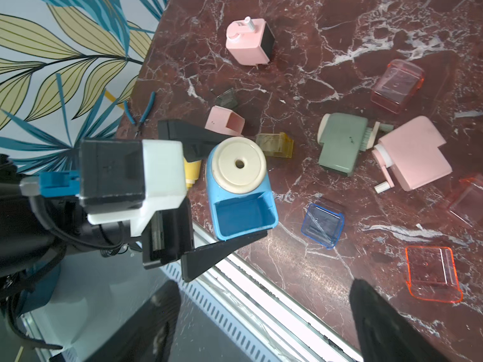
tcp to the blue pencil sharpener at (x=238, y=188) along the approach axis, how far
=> about 0.094 m
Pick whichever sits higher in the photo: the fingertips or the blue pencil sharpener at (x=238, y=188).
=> the blue pencil sharpener at (x=238, y=188)
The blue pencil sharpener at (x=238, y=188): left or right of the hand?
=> left
